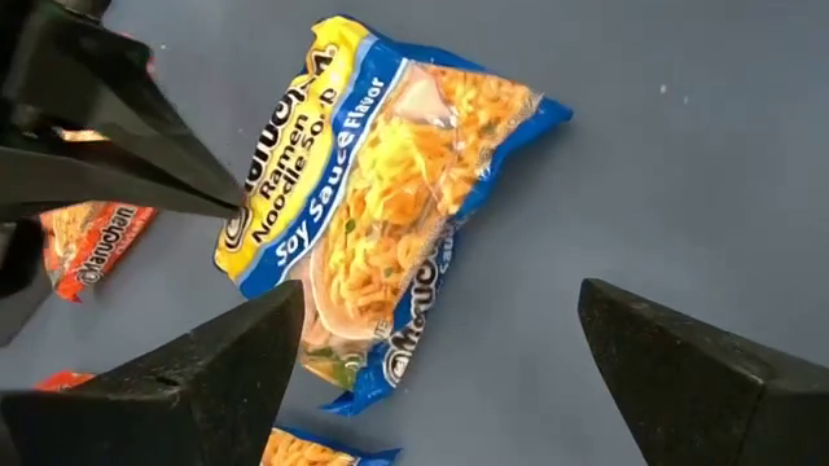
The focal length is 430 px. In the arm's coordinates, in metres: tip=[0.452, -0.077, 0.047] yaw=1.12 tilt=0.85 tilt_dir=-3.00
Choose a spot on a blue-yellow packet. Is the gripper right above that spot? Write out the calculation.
Blue-yellow packet: at (395, 128)
Going straight down, the gripper lands at: (513, 319)
Offset right in the image ≈ -0.022 m
Offset up in the image ≈ 0.062 m
Image right, in the arm's axes = (cos(yaw), sin(yaw)) = (cos(1.12), sin(1.12)) = (0.436, 0.900)
Image up, in the arm's axes = (-sin(yaw), cos(yaw)) = (-0.900, 0.436)
Move = offset right · image right + offset up · image up = -0.022 · (0.436, 0.900) + 0.062 · (-0.900, 0.436) = (-0.065, 0.007) m
Goal = tip + move = (0.452, -0.077) + (-0.065, 0.007) = (0.387, -0.070) m
Distance to move = √((-0.065)² + 0.007²) = 0.065 m
Lined up (within 0.02 m)? 0.065 ≥ 0.02, so no
